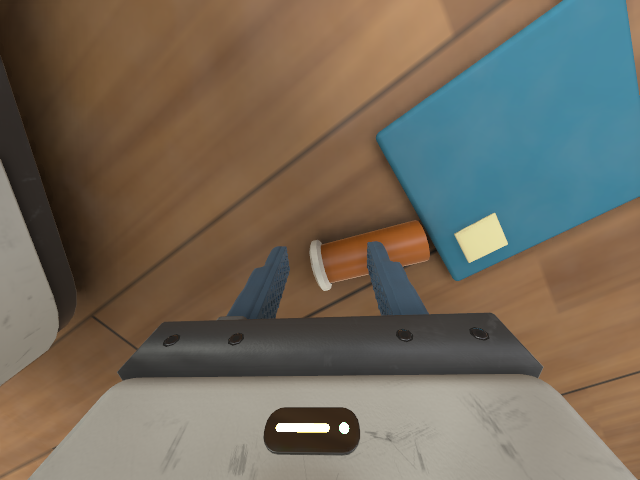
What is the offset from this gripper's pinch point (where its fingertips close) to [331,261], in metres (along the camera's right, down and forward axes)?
(0.004, 0.006, 0.026)

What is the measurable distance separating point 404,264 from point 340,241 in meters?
0.056

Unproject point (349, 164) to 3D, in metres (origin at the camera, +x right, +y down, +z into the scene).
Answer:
(0.024, -0.063, 0.189)

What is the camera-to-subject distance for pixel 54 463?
44mm

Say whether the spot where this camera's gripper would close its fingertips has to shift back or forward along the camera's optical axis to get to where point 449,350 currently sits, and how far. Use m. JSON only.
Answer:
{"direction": "back", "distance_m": 0.103}

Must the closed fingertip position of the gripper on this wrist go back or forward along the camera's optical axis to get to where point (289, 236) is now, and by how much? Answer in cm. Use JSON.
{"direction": "forward", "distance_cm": 5.4}

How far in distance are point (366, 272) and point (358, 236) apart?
3.1 cm

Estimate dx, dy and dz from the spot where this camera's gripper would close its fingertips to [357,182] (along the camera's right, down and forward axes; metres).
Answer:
(0.027, -0.061, 0.031)

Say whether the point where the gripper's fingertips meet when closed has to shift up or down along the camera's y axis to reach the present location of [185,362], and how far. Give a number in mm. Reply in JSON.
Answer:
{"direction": "down", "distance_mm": 22}

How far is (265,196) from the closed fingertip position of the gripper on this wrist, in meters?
0.084

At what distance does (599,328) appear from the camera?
0.805 feet

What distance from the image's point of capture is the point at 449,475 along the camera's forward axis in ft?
0.125

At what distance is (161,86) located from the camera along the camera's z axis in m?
0.172

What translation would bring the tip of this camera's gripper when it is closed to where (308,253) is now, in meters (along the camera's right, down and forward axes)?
(-0.017, 0.002, 0.061)

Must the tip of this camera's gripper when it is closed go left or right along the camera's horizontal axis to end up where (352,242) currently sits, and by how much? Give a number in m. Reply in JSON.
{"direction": "right", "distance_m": 0.022}

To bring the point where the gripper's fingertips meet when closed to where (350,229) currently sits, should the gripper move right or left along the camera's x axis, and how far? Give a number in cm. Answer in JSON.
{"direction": "right", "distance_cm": 2.3}

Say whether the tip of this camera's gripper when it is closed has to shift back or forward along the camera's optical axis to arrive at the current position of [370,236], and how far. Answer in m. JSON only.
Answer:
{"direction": "forward", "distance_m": 0.027}

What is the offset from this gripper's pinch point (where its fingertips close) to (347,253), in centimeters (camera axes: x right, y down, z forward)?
(1.7, -0.1, 2.4)

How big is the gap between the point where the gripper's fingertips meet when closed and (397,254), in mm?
59

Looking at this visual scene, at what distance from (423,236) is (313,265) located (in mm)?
90
